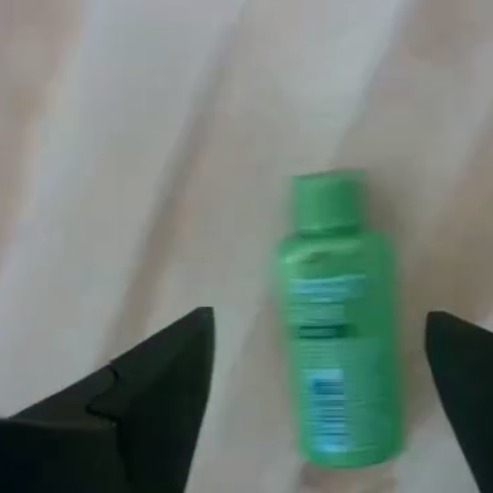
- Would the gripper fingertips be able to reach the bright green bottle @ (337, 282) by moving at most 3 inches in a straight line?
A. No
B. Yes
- B
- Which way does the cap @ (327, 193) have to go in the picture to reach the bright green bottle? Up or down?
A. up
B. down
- B
